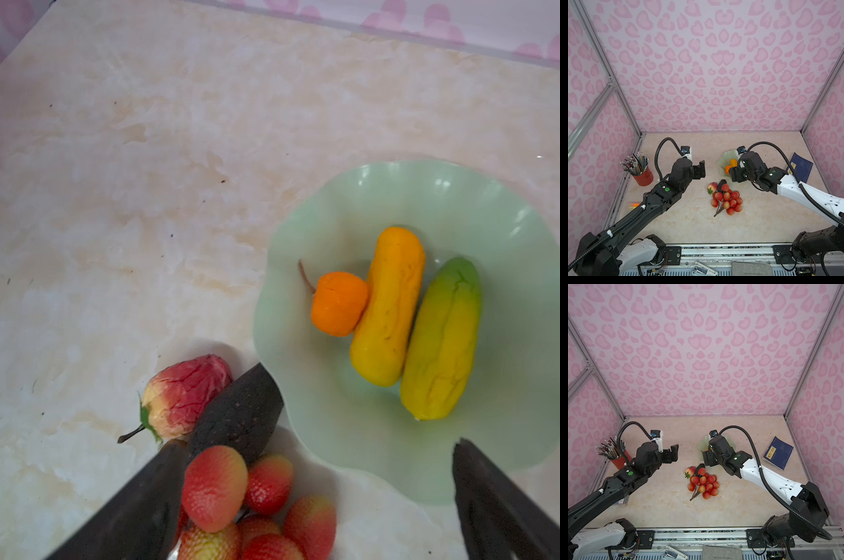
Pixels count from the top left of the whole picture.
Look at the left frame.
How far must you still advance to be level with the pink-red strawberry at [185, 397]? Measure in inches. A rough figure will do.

4

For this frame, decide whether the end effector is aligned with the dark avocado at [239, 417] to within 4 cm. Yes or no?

no

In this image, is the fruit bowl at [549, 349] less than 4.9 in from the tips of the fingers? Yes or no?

no

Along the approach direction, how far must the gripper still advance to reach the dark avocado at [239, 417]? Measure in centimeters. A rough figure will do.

9

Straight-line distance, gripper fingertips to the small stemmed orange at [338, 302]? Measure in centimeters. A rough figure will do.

14

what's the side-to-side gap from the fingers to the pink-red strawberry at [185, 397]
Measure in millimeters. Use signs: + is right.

-93

